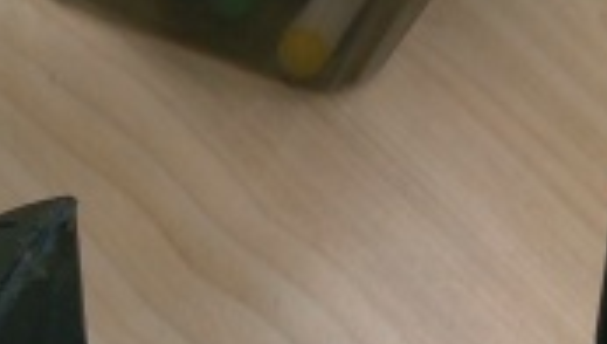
### distance from camera to the spot at pixel (412, 166)? Reply in plain English.
Looking through the camera, the spot at pixel (412, 166) is about 23.8 cm away.

### Looking at this photo, what's the depth of the spot at pixel (415, 289)? Reply in plain English.
The depth of the spot at pixel (415, 289) is 21.8 cm.

### Give me the range from the camera to the spot at pixel (114, 194). Reply in plain English.
The distance between the camera and the spot at pixel (114, 194) comes out to 21.0 cm.

### Of the spot at pixel (499, 135) and the spot at pixel (419, 324), which is a longer way from the camera? Reply in plain English.
Seen from the camera, of the spot at pixel (499, 135) and the spot at pixel (419, 324) the further one is the spot at pixel (499, 135).

